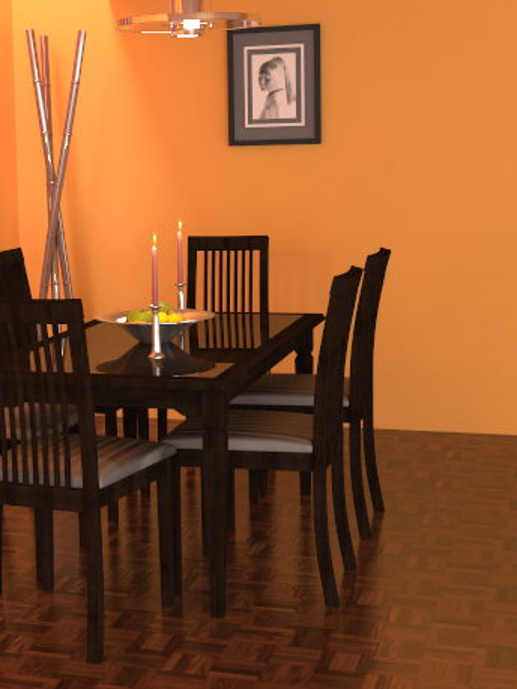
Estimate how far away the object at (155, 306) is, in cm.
342.8
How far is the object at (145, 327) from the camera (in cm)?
371.3
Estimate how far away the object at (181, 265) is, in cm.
396.3
